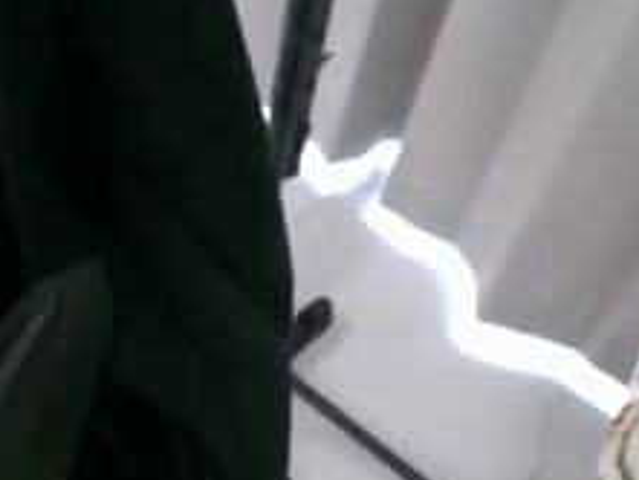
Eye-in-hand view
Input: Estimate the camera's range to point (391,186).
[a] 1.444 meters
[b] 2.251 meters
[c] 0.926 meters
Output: [a] 1.444 meters
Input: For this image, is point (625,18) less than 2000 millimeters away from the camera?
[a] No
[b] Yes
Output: [b] Yes
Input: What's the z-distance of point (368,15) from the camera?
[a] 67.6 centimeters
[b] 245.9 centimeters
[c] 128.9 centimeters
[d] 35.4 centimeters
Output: [c] 128.9 centimeters
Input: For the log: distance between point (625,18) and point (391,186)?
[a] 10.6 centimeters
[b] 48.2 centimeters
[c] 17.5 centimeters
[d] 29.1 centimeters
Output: [b] 48.2 centimeters
